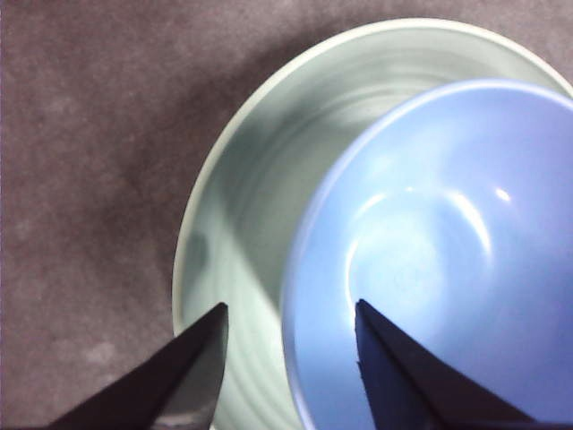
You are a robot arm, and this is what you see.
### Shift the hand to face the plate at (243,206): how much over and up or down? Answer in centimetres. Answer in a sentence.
Go 1.9 cm to the left and 2.2 cm up.

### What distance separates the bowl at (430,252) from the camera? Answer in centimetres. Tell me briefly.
17.1 cm or so.

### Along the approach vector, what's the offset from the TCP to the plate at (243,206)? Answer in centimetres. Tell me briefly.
About 3.6 cm along the axis.

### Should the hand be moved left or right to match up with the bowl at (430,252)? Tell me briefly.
Looks like right.

